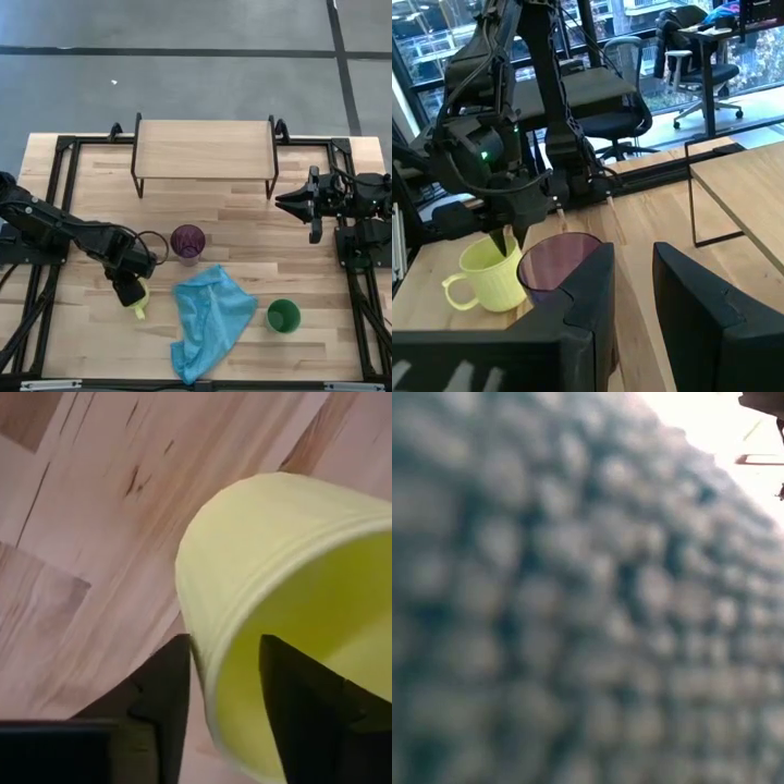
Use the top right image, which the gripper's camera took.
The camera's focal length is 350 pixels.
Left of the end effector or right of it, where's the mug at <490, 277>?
Left
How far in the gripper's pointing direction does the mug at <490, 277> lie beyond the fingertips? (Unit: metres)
0.312 metres
